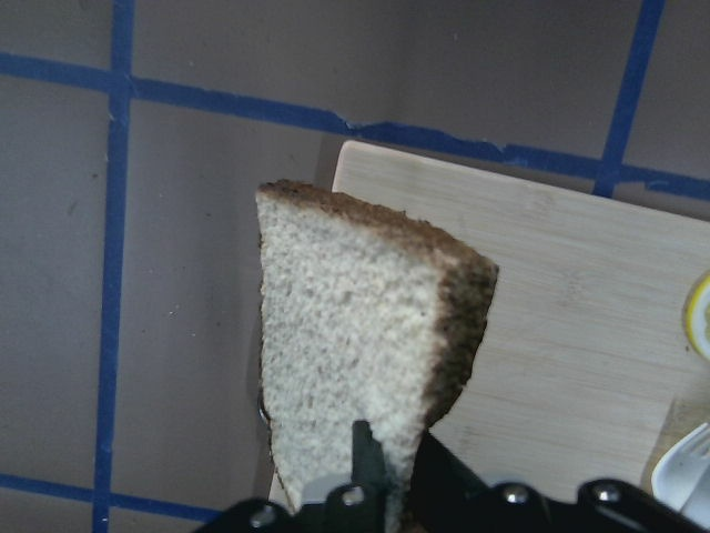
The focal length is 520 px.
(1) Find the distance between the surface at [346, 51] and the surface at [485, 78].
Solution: Around 65 mm.
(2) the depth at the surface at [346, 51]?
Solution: The surface at [346, 51] sits about 235 mm away.
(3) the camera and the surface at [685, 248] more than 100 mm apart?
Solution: yep
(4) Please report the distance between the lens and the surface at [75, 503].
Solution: It's about 304 mm away.
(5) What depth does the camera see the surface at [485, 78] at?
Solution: Approximately 236 mm.
